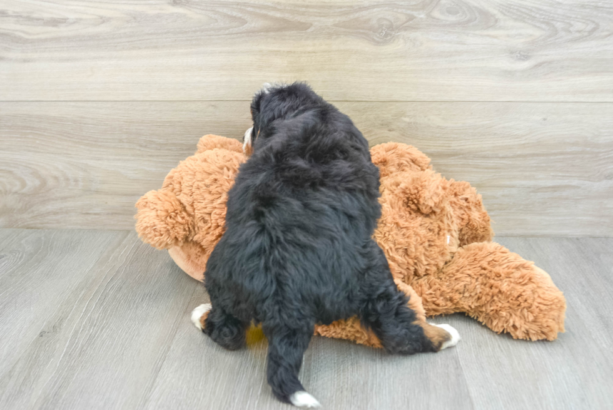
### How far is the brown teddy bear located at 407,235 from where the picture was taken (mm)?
604

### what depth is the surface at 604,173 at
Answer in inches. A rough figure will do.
29

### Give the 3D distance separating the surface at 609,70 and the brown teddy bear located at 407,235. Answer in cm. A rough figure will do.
34

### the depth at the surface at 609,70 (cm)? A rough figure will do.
70

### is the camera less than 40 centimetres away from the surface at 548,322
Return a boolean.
false

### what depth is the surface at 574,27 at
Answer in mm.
680

